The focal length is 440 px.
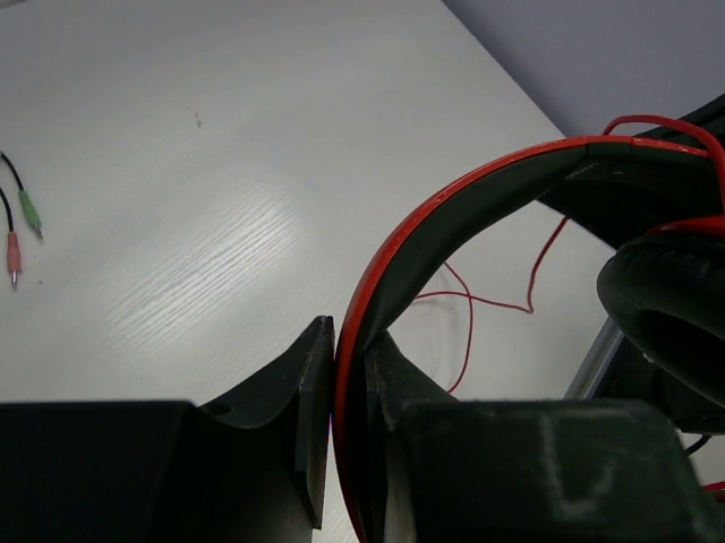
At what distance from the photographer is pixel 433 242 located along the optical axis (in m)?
0.123

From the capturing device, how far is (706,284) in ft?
0.420

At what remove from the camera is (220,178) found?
0.445 metres

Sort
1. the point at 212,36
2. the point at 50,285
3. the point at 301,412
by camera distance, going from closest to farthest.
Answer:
the point at 301,412 → the point at 50,285 → the point at 212,36

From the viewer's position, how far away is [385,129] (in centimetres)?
54.8

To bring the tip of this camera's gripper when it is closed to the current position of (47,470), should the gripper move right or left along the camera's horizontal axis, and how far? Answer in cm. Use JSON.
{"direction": "left", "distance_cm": 1.6}

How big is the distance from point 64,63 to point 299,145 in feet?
0.770

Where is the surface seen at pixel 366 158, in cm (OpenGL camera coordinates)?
(0.1, 14.0, -52.2)

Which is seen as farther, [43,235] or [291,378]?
[43,235]

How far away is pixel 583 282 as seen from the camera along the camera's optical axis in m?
0.596

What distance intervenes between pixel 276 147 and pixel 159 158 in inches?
4.72

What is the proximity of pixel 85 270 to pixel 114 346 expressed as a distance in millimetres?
70

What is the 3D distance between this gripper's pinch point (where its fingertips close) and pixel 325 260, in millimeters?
315

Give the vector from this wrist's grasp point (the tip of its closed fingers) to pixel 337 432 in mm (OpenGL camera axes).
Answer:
(-1, -23, 38)

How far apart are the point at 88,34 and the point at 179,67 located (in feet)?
0.284

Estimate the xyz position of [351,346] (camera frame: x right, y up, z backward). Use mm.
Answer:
(-4, -17, -113)

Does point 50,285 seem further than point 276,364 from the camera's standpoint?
Yes

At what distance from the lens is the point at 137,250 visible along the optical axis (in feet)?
1.289

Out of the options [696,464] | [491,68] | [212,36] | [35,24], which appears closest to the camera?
[35,24]

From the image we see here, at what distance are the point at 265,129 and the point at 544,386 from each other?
432mm

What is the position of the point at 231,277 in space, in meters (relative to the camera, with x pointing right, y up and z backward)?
(-0.127, 0.000, -0.418)

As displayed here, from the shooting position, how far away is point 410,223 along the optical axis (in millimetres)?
120

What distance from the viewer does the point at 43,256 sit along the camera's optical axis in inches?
14.29

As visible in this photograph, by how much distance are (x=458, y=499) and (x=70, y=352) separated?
0.403 metres

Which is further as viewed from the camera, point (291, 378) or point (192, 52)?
point (192, 52)

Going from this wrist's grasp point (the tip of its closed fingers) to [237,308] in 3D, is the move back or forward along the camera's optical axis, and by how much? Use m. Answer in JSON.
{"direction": "forward", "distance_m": 0.262}

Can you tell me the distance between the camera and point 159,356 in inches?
14.70
